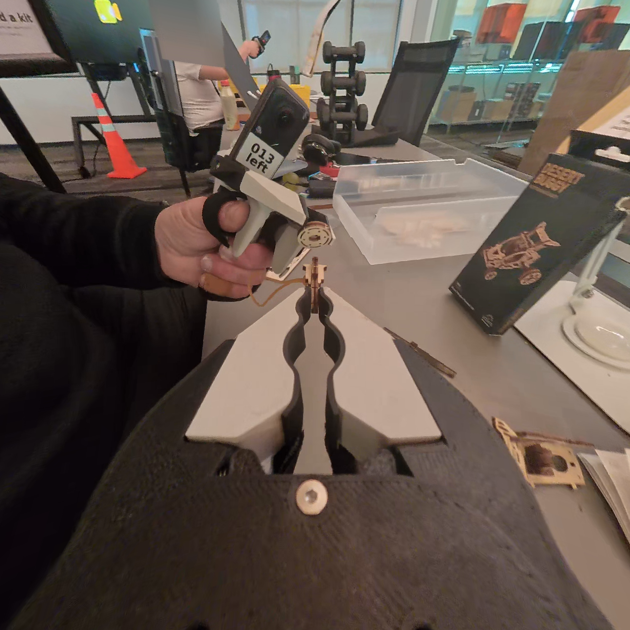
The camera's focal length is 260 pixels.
As for the table at (375, 300) and the surface at (207, 193), the farther away is the surface at (207, 193).
The surface at (286, 144) is at a depth of 10.3 inches.
Weighing the surface at (503, 35) against the surface at (388, 125) for camera distance, the nearer is the surface at (388, 125).
The estimated distance from the surface at (388, 125) to the table at (375, 300) is 60.0 inches.
When the surface at (142, 235) and the surface at (512, 164) are compared by camera distance, the farther is the surface at (512, 164).
The distance separating the surface at (503, 35) and the surface at (286, 144) is roughly 228.8 inches.
The depth of the surface at (140, 355) is 12.1 inches.
The estimated distance from the surface at (512, 164) to the surface at (140, 355) is 166.1 inches.
